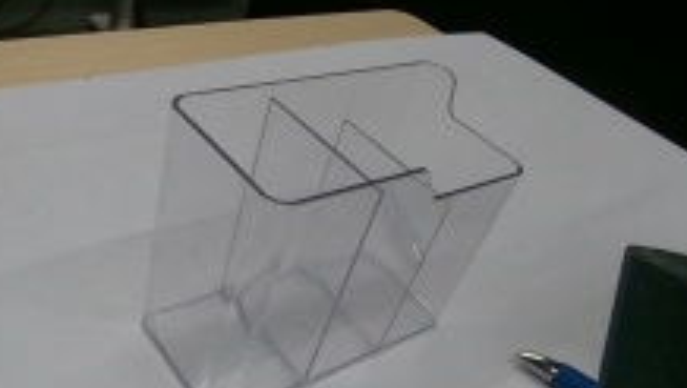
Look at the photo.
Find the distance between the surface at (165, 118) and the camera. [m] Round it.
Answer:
0.40 meters
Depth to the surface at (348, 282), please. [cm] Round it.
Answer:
23 centimeters
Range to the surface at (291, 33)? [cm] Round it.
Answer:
60 centimeters
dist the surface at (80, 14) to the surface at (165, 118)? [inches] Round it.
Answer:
68 inches
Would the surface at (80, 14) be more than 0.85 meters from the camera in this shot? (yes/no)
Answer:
yes
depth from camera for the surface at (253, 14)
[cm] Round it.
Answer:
155 centimeters
